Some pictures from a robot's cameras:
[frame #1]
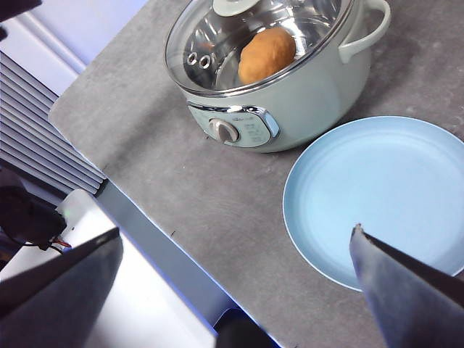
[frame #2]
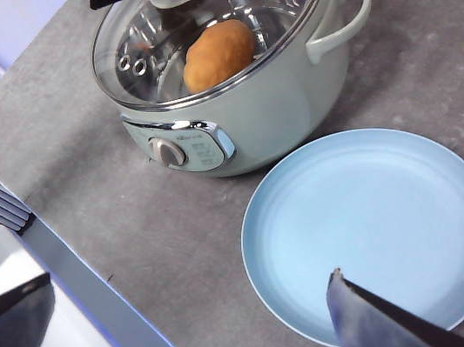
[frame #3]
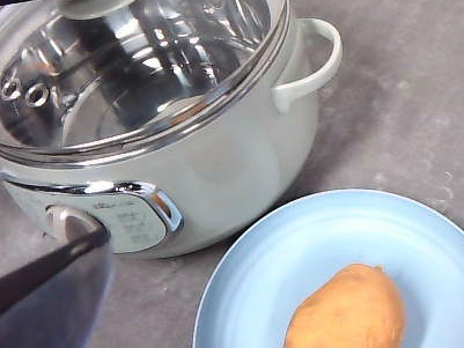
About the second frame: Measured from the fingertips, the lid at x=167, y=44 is 397 millimeters away.
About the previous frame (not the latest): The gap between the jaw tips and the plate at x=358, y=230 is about 264 millimeters.
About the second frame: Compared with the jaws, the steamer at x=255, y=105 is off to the right.
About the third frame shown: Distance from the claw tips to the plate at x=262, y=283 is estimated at 255 millimeters.
